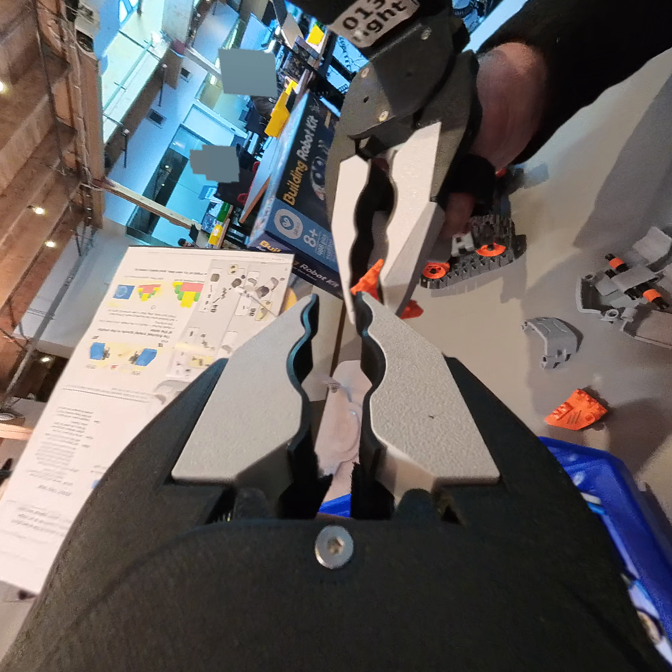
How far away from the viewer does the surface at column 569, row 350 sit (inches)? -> The surface at column 569, row 350 lies at roughly 10.5 inches from the camera.
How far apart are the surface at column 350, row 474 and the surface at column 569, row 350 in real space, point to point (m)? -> distance from the surface at column 350, row 474 to the surface at column 569, row 350 is roughly 0.309 metres
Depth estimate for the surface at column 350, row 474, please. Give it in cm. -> The surface at column 350, row 474 lies at roughly 44.3 centimetres from the camera.
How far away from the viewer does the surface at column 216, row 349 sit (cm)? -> In camera coordinates, the surface at column 216, row 349 has a depth of 39.8 centimetres.
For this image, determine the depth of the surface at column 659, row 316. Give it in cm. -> From the lens, the surface at column 659, row 316 is about 22.9 centimetres away.
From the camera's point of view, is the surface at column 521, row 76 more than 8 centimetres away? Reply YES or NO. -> YES.
